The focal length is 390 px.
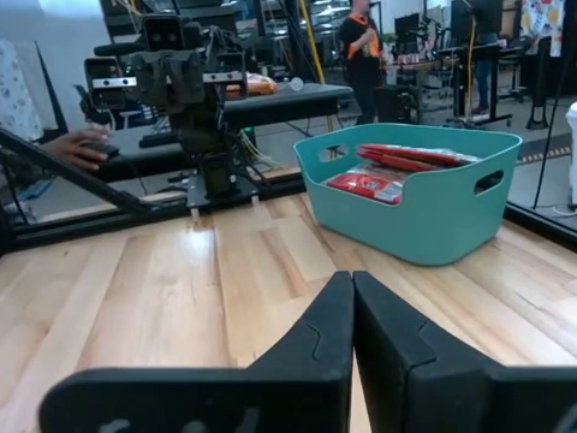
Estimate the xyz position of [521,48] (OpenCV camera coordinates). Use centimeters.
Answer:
(254.2, -183.5, 402.4)

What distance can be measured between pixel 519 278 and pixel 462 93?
164.89 inches

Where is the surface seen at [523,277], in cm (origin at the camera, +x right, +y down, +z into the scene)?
(24.5, 6.3, 38.3)

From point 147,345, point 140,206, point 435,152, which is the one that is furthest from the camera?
point 140,206

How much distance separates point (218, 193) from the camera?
0.708 meters

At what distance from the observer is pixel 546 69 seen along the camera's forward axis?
154.44 inches

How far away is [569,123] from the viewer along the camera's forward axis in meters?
2.130

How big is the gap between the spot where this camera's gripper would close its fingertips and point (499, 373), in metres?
0.073

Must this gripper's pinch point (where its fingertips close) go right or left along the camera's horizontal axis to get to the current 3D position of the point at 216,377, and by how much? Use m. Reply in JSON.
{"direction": "left", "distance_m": 0.026}

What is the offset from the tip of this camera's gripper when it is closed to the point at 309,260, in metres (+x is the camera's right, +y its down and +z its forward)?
(0.008, 0.036, 0.378)

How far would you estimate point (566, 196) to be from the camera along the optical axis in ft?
7.690

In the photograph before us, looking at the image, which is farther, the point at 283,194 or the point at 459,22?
the point at 459,22

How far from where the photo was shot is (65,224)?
0.692 metres

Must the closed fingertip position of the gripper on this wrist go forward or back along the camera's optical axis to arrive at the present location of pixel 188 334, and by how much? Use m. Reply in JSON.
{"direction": "forward", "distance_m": 0.274}

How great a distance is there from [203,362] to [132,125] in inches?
39.18

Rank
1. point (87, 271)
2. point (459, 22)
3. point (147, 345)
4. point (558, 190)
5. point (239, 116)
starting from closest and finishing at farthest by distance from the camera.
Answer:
point (147, 345)
point (87, 271)
point (239, 116)
point (558, 190)
point (459, 22)

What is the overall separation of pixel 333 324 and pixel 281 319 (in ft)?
1.059

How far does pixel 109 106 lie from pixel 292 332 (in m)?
0.492

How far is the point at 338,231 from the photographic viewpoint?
0.537 metres

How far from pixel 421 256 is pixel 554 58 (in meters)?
4.878

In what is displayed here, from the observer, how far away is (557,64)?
13.154ft

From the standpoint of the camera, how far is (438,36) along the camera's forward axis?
152.46 inches

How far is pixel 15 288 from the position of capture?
534 mm

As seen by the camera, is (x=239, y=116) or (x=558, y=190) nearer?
(x=239, y=116)

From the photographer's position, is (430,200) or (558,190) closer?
(430,200)

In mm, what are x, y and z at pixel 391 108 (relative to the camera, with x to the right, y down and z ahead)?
(1107, -1155, 4090)

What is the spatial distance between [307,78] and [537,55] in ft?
12.815
